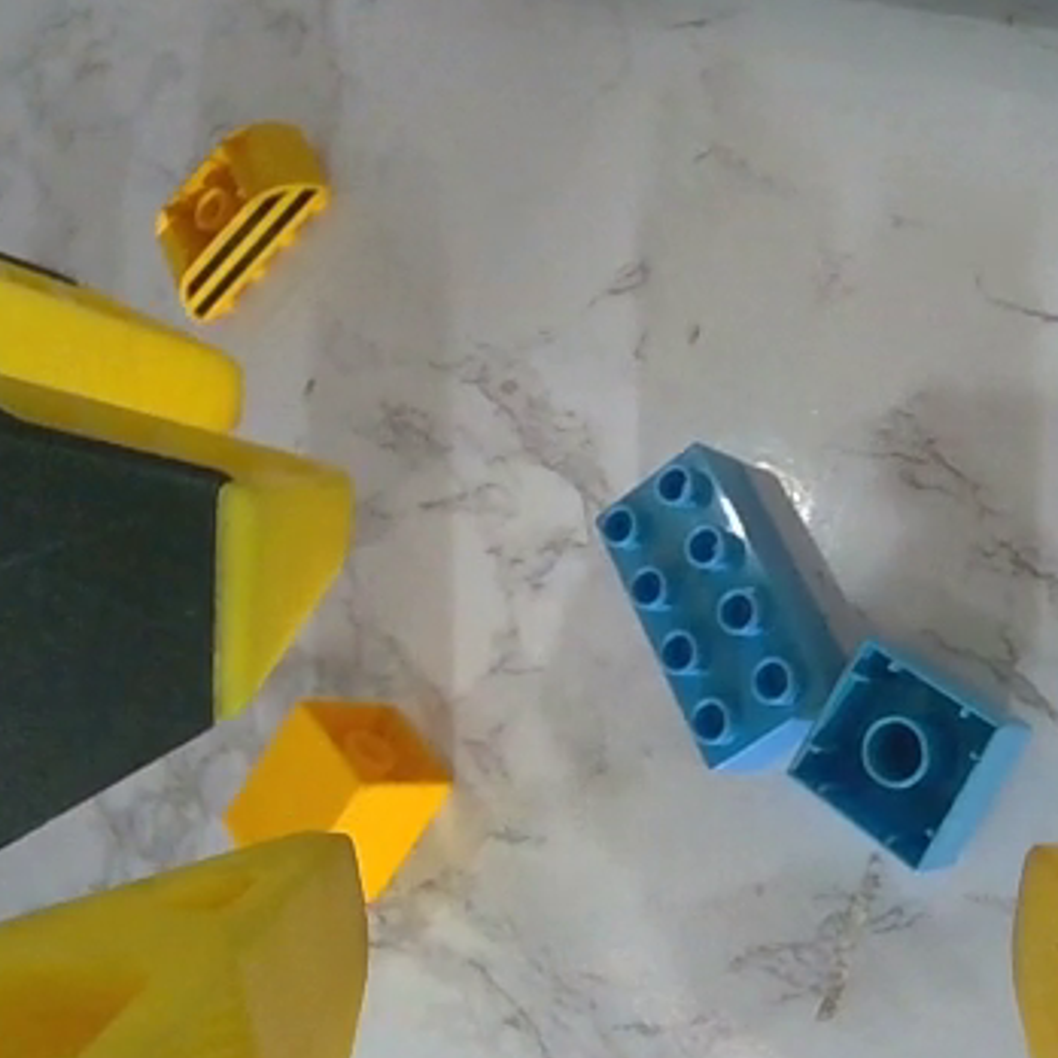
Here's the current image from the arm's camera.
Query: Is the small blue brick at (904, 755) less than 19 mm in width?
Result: No.
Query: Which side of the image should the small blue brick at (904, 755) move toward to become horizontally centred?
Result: Left.
